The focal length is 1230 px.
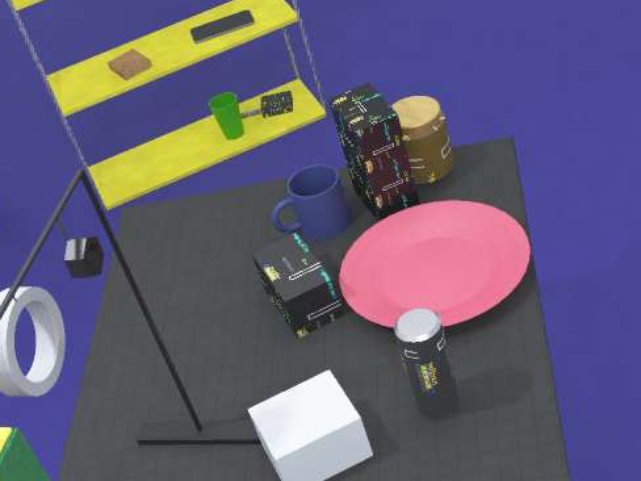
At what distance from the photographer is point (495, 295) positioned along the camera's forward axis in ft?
5.021

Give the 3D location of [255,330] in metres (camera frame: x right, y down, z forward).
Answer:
(-0.086, 0.119, 1.618)

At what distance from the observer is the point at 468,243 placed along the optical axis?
164.0 cm

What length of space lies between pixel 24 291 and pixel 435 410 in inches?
20.03

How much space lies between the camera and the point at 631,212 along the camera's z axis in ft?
8.647

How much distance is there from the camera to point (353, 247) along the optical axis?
1.662 metres

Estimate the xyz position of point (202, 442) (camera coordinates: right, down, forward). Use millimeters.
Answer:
(-141, 243, 1476)

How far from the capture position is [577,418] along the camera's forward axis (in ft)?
7.321

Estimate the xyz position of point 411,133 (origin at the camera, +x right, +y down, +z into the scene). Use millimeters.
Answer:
(128, -150, 1714)

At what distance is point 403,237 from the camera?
1676 mm

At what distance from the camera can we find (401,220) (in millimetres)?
1690

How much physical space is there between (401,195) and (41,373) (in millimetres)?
680

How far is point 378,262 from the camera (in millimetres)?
1651

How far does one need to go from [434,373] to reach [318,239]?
415mm

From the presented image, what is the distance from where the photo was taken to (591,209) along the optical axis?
267.5 cm
